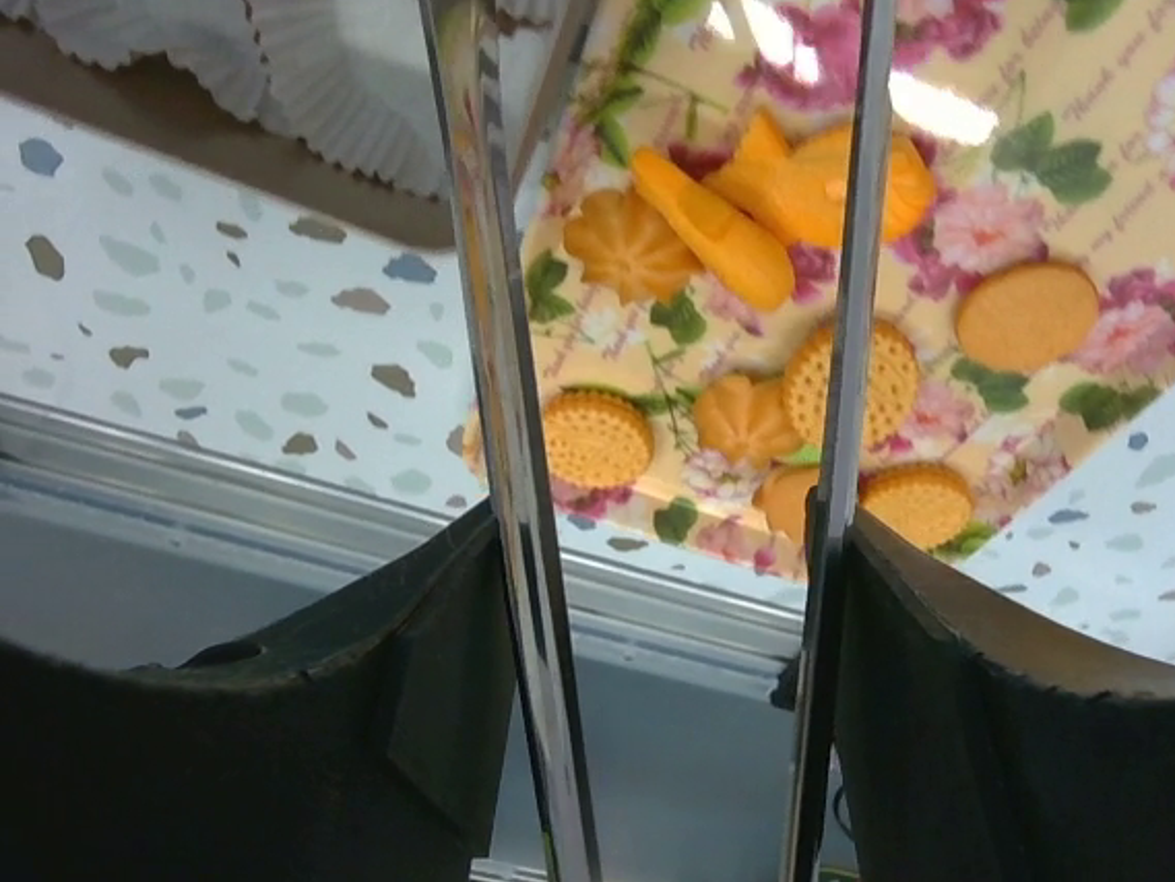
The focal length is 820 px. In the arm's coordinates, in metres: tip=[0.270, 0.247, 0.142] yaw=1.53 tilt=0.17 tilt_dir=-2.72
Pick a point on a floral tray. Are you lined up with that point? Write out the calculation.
Floral tray: at (1107, 79)
Going straight down, the gripper lands at: (699, 240)
Gap right in the image ≈ 0.106 m
Gap up in the image ≈ 0.036 m
Image right, in the arm's axes = (cos(yaw), sin(yaw)) = (cos(1.53), sin(1.53)) = (0.041, 0.999)
Image up, in the arm's axes = (-sin(yaw), cos(yaw)) = (-0.999, 0.041)
Move = gap right * image right + gap up * image up = 0.106 * (0.041, 0.999) + 0.036 * (-0.999, 0.041) = (-0.032, 0.107) m
Target = tip + move = (0.270, 0.247) + (-0.032, 0.107) = (0.238, 0.354) m
Length of the move = sqrt((-0.032)^2 + 0.107^2) = 0.112 m
Lined up (within 0.02 m)? 0.112 >= 0.02, so no
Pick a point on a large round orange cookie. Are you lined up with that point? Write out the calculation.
Large round orange cookie: at (1029, 312)
Going straight down, the gripper lands at: (699, 240)
Gap right in the image ≈ 0.105 m
Gap up in the image ≈ -0.037 m
Image right, in the arm's axes = (cos(yaw), sin(yaw)) = (cos(1.53), sin(1.53)) = (0.041, 0.999)
Image up, in the arm's axes = (-sin(yaw), cos(yaw)) = (-0.999, 0.041)
Move = gap right * image right + gap up * image up = 0.105 * (0.041, 0.999) + (-0.037) * (-0.999, 0.041) = (0.041, 0.103) m
Target = tip + move = (0.270, 0.247) + (0.041, 0.103) = (0.311, 0.350) m
Length of the move = sqrt(0.041^2 + 0.103^2) = 0.111 m
Lined up (within 0.02 m)? 0.111 >= 0.02, so no
